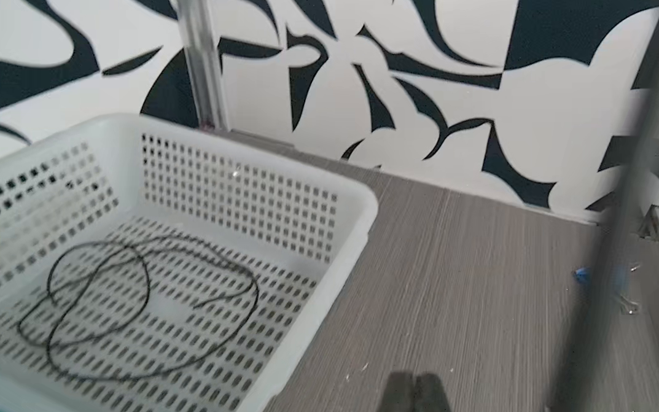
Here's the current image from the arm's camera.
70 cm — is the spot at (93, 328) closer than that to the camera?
Yes.
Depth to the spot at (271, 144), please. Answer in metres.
The spot at (271, 144) sits about 0.710 m away.
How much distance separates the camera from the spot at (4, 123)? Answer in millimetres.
It's roughly 494 mm from the lens.
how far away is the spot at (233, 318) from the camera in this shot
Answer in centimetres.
Roughly 43.1 cm from the viewpoint.
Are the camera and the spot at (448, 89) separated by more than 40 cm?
Yes.
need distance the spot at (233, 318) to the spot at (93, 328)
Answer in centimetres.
My estimate is 11.8 cm.
